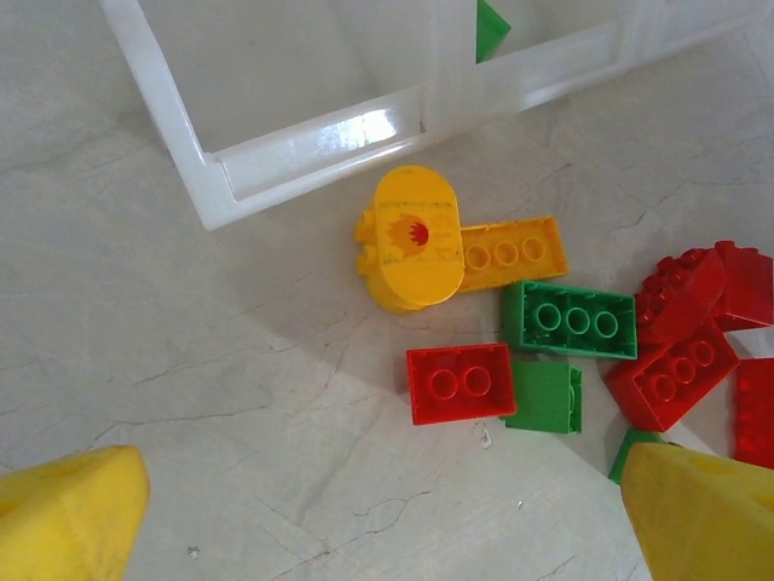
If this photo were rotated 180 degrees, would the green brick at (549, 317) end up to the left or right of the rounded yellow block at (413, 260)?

left

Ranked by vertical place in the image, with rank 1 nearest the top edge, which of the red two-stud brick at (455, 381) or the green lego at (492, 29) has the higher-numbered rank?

the red two-stud brick

